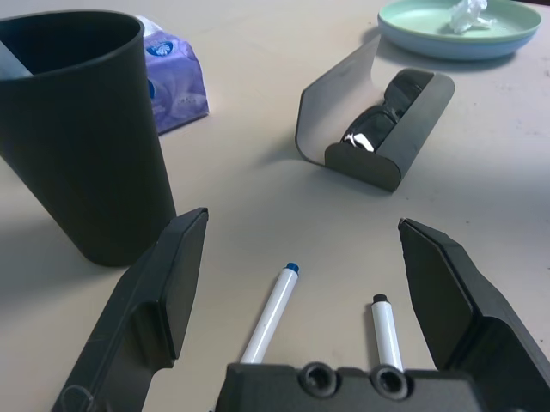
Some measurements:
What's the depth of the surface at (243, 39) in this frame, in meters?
The surface at (243, 39) sits about 0.453 meters away.

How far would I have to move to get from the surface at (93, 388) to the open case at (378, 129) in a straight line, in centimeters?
23.3 centimeters or so.

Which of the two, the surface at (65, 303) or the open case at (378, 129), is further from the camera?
It would be the open case at (378, 129).

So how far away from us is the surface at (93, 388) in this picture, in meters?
0.062 meters or so.

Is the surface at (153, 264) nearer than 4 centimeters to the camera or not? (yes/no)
No

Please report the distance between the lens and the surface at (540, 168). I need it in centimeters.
The depth is 24.8 centimeters.

